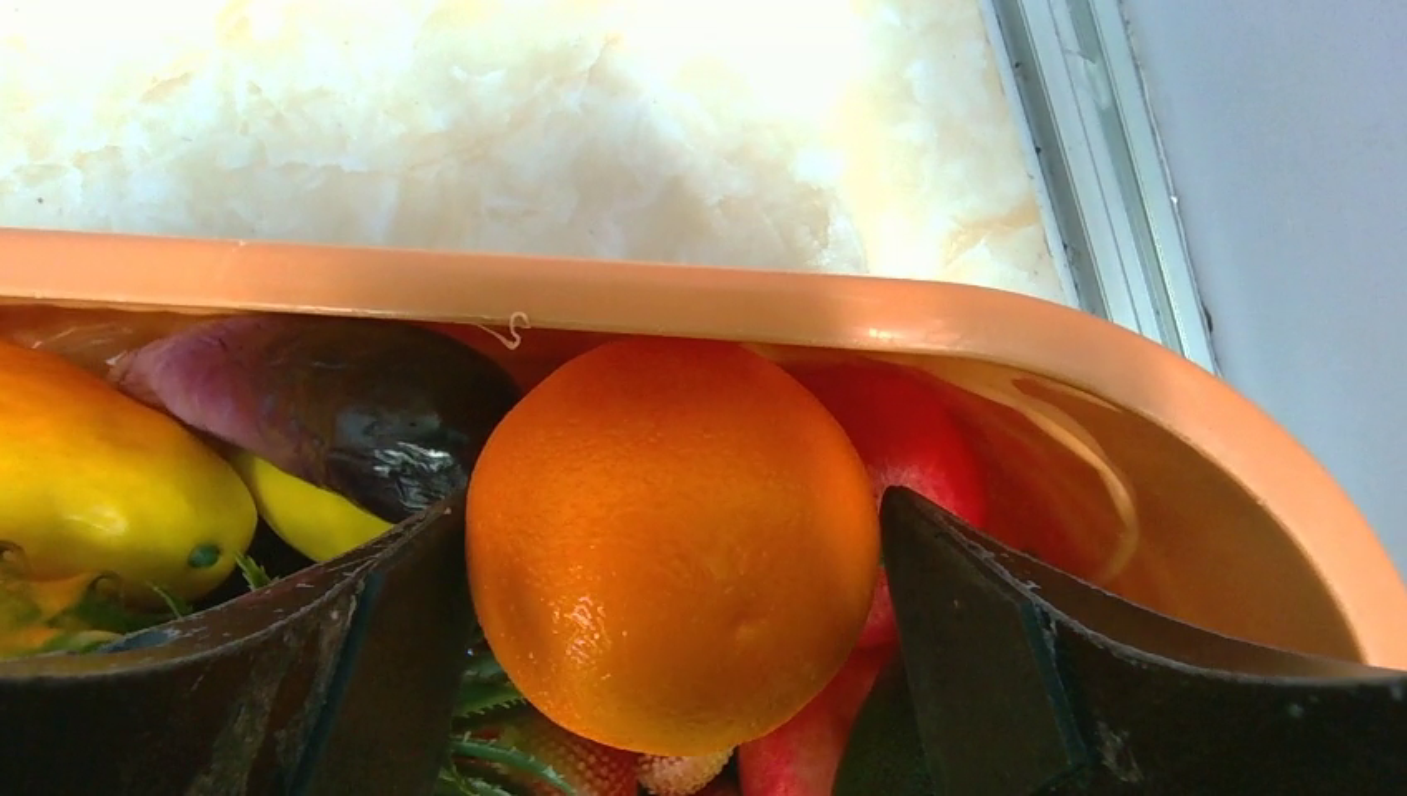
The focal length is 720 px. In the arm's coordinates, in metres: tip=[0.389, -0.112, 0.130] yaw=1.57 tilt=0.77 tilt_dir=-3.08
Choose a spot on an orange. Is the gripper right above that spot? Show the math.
Orange: at (671, 538)
Spot straight below the gripper: (684, 501)
Gap right in the picture ≈ 0.001 m
Gap up in the picture ≈ 0.005 m (measured in the arm's xy plane; from this camera angle, the point appears below the landing spot)
Picture right, in the arm's axes = (cos(yaw), sin(yaw)) = (cos(1.57), sin(1.57)) = (0.001, 1.000)
Picture up, in the arm's axes = (-sin(yaw), cos(yaw)) = (-1.000, 0.001)
Move = gap right × picture right + gap up × picture up = 0.001 × (0.001, 1.000) + 0.005 × (-1.000, 0.001) = (-0.005, 0.001) m
Target = tip + move = (0.389, -0.112) + (-0.005, 0.001) = (0.384, -0.111) m
Distance to move = √((-0.005)² + 0.001²) = 0.005 m
Lined up (within 0.02 m)? 0.005 < 0.02, so yes
